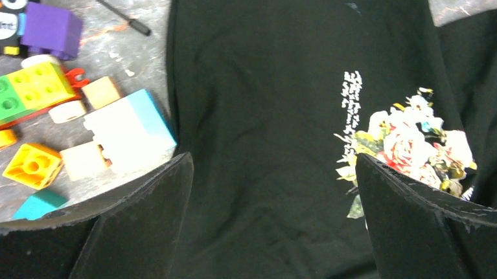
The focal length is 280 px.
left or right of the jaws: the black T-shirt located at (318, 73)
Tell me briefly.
From what I can see, right.
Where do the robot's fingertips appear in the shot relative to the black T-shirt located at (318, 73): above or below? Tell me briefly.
The robot's fingertips appear below the black T-shirt located at (318, 73) in the shot.
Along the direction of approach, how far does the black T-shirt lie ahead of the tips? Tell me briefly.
0.193 meters ahead.
